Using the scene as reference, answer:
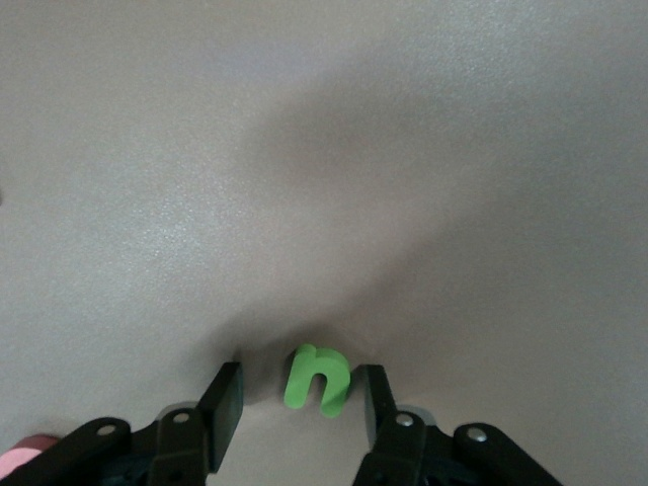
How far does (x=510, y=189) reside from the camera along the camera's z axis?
0.145 meters

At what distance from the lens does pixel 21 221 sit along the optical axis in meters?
0.145

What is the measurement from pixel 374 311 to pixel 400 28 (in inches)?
4.02

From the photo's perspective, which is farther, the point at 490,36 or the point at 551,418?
the point at 551,418

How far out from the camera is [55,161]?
0.142 metres

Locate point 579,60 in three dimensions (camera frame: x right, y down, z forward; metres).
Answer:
(0.089, -0.066, 0.137)

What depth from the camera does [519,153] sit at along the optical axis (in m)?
0.142

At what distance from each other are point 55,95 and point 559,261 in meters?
0.195

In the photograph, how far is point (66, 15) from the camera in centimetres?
13.3

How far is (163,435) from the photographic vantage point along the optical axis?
0.106 m

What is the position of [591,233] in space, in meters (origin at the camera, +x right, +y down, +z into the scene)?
(0.100, -0.005, 0.148)

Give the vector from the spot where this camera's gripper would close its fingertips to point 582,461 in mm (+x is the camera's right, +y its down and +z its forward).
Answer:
(118, 28, 0)

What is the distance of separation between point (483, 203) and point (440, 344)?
57 mm

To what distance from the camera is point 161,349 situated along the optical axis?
15.4 cm

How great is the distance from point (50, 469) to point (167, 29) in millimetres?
135

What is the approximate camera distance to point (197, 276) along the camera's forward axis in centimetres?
14.9

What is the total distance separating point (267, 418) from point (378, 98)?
5.18 inches

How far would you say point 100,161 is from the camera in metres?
0.142

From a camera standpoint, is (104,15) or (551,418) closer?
(104,15)

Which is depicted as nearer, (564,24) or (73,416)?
(564,24)

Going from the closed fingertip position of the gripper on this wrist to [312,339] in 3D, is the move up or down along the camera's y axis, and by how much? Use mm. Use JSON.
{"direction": "up", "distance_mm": 26}

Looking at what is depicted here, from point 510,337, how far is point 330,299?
0.073m

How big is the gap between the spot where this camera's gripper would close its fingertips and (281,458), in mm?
27

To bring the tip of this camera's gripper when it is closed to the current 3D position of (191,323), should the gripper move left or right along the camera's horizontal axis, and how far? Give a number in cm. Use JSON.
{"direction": "left", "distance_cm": 4.2}

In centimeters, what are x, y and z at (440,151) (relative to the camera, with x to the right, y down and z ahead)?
(4.1, -3.5, 14.2)
